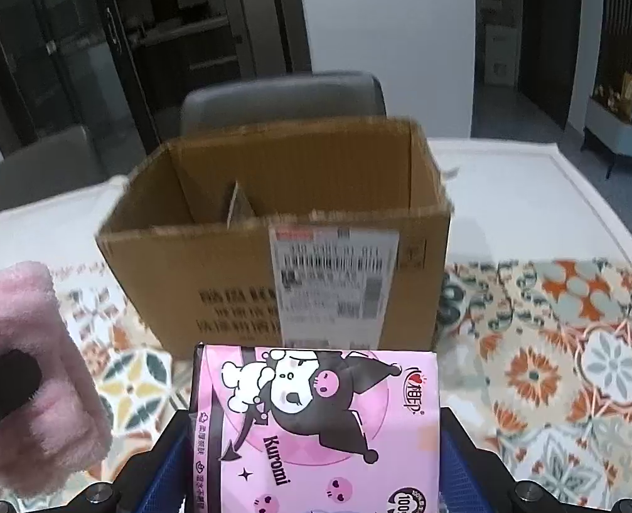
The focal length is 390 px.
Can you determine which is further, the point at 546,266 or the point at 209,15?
the point at 209,15

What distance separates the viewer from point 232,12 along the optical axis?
4.406 ft

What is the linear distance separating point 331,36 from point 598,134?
5.791 ft

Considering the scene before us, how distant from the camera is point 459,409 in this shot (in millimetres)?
269

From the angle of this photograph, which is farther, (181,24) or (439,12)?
(181,24)

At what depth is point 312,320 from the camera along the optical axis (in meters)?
0.272

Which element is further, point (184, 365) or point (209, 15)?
point (209, 15)

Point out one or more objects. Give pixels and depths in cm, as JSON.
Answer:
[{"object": "open cardboard box", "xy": [282, 256], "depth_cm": 23.2}, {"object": "pink tissue pack", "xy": [316, 431], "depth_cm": 9.1}, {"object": "table", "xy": [536, 201], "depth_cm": 46.2}]

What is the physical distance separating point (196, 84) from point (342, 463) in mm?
3602

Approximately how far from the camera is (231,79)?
3093mm

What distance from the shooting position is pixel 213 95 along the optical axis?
2.101 ft

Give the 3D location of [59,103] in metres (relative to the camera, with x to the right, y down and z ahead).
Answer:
(-1.189, -0.770, 1.434)

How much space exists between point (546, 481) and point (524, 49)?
3569 millimetres

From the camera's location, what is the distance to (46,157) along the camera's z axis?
2.235ft

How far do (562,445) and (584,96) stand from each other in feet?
8.625

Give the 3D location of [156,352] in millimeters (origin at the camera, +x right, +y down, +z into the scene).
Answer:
(-156, 91, 347)

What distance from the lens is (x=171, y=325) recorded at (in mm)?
291

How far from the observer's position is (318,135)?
32.8 cm
